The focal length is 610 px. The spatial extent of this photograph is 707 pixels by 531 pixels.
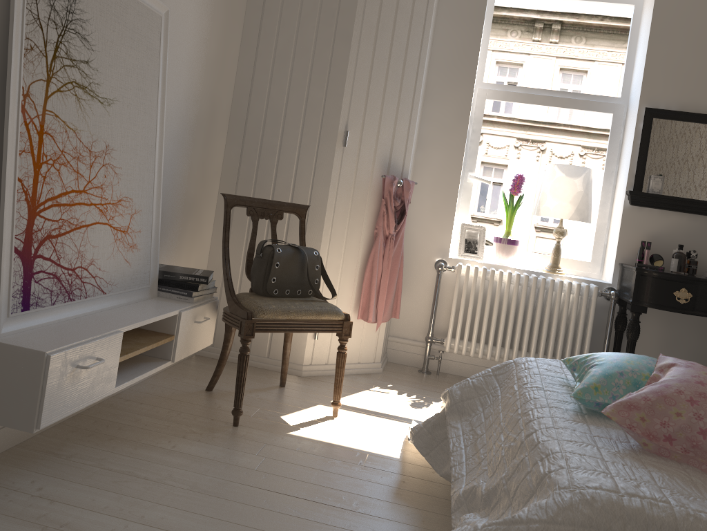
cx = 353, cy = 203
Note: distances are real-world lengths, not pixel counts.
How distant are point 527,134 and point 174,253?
231cm

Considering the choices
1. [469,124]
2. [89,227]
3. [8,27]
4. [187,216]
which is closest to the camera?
[8,27]

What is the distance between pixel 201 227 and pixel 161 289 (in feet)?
2.42

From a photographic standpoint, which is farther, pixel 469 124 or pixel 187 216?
pixel 469 124

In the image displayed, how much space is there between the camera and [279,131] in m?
3.25

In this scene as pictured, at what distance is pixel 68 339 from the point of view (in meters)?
1.68

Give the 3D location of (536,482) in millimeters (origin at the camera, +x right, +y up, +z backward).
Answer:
(352, -535, -1169)

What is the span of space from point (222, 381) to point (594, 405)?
1891mm

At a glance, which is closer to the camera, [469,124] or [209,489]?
[209,489]

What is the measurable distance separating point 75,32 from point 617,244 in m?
3.02

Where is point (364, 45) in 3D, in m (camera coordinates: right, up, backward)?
(0.06, 0.84, -3.24)

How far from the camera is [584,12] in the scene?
12.8 ft

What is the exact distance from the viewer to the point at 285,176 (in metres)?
3.24

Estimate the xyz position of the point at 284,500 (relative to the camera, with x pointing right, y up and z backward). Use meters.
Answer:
(-0.21, -0.91, -1.88)

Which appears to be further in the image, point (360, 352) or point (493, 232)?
point (493, 232)

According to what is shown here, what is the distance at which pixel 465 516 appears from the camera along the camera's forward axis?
140 centimetres

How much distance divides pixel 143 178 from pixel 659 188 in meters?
2.79

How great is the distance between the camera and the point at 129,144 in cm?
222

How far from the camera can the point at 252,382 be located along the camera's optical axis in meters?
2.97

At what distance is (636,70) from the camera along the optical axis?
3713 mm

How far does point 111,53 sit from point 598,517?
6.36 feet

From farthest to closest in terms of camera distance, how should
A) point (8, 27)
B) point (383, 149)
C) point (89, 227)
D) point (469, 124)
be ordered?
point (469, 124) → point (383, 149) → point (89, 227) → point (8, 27)

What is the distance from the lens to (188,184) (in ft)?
9.62
